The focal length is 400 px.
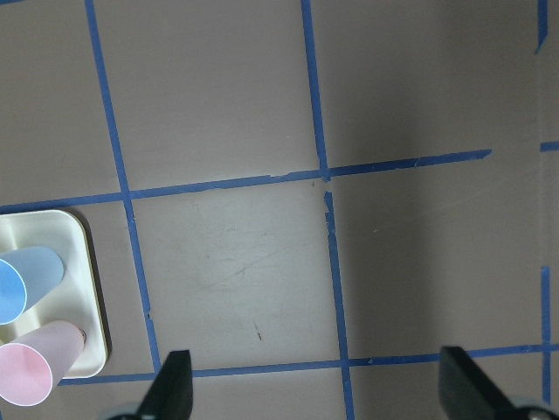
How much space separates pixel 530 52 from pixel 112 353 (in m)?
0.609

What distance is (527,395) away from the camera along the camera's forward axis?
0.496 meters

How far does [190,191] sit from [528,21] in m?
0.411

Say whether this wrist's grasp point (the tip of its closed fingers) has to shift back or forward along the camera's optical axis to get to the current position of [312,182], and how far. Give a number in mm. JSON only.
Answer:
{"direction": "forward", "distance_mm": 309}

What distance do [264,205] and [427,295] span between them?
0.222 meters

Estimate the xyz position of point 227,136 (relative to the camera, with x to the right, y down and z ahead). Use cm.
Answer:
(-6.3, -8.6, 46.7)

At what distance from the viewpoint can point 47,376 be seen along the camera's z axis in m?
0.466

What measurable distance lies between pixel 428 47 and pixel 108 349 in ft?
1.739

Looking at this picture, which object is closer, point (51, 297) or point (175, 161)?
point (175, 161)

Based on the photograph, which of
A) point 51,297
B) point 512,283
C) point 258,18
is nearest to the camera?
point 258,18

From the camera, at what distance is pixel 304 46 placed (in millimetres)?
443

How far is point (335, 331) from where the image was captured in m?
0.499

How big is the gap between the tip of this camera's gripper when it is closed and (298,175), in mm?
324

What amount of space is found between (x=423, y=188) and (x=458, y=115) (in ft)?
0.285

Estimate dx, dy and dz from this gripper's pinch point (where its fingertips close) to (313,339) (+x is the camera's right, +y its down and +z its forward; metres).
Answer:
(0.026, 0.102, 0.343)

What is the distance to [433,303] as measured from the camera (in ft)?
1.588

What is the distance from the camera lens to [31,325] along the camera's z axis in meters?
0.525

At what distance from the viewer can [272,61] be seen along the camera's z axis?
17.66 inches

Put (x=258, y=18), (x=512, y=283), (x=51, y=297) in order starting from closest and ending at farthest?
(x=258, y=18), (x=512, y=283), (x=51, y=297)

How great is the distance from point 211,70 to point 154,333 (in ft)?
1.088

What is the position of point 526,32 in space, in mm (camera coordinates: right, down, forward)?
(258, -188, 425)

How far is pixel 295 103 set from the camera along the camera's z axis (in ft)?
1.492

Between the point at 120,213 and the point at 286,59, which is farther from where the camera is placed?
the point at 120,213

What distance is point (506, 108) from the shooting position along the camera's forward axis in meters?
0.440

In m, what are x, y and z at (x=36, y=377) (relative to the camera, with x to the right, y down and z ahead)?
(-0.282, 0.190, 0.463)

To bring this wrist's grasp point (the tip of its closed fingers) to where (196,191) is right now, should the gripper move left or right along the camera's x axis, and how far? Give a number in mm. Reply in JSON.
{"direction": "left", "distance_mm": 114}
